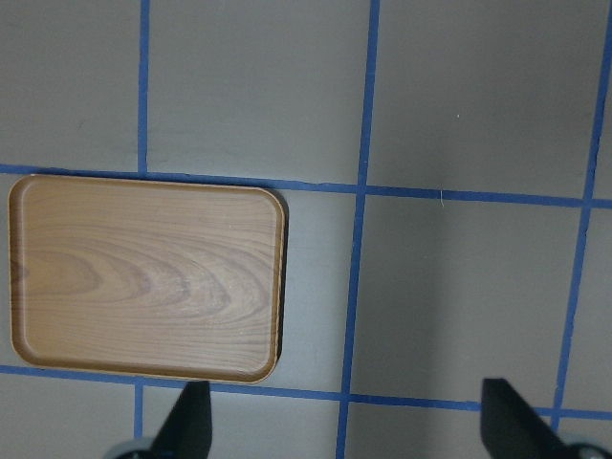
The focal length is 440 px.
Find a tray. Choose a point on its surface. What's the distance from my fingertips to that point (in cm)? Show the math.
Where the fingertips would meet: at (342, 389), depth: about 16.0 cm
Tray: at (141, 277), depth: about 50.6 cm
Ahead = object depth - fingertip depth = 50.6 - 16.0 = 34.6 cm
Right of the fingertips: about -20.5 cm
Down from the fingertips: about -0.2 cm
Straight-line distance = sqrt(ahead^2 + right^2 + down^2) = sqrt(34.6^2 + (-20.5)^2 + (-0.2)^2) = 40.2 cm
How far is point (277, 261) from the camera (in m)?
0.497
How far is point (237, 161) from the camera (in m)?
0.487
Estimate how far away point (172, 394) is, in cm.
52.3
